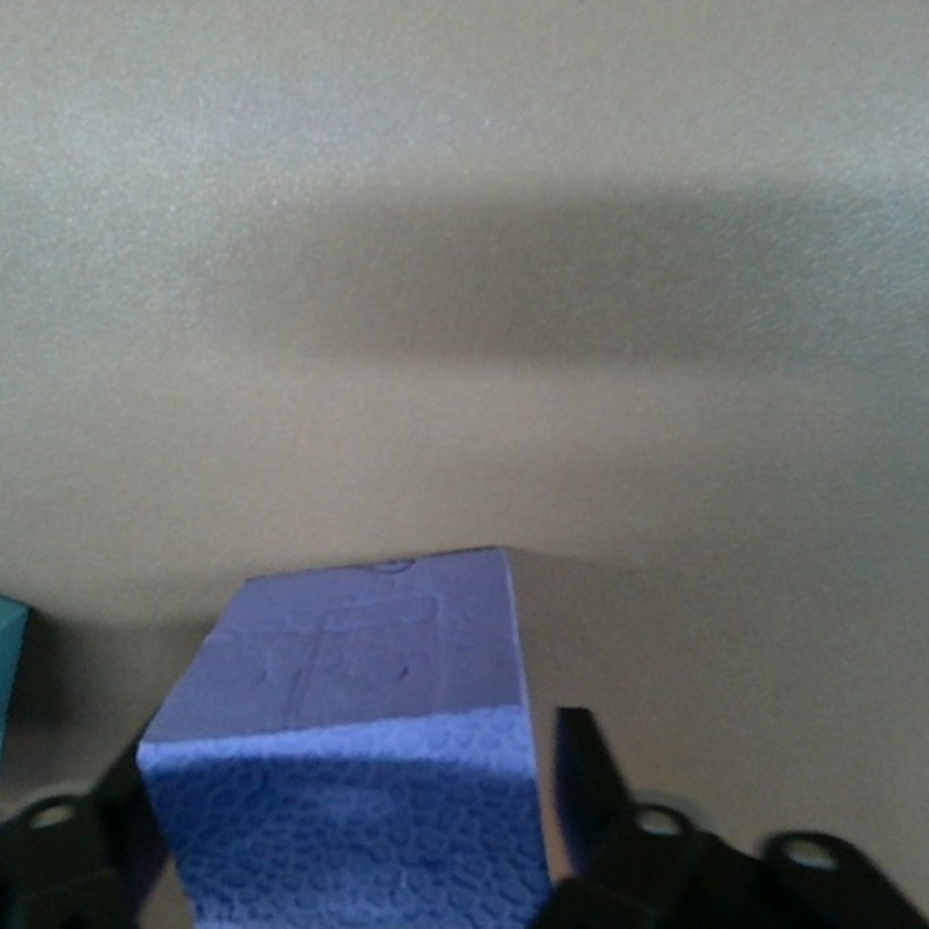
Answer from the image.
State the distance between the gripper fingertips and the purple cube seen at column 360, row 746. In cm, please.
5.8 cm
